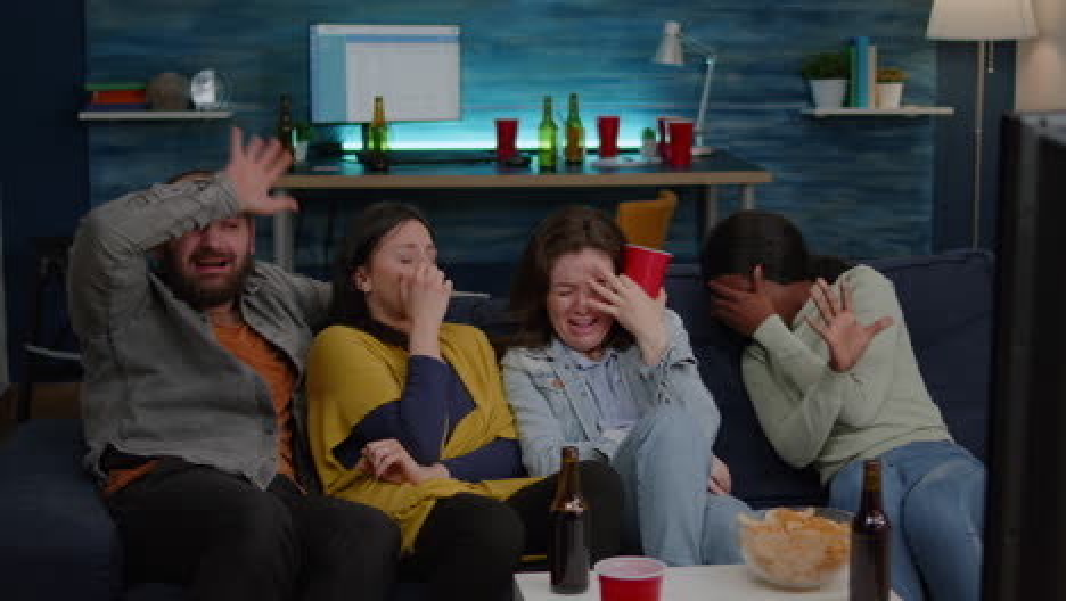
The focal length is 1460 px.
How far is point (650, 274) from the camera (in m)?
2.758
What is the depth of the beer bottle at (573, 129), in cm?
546.5
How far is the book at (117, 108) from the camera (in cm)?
540.2
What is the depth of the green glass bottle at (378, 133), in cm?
544.5
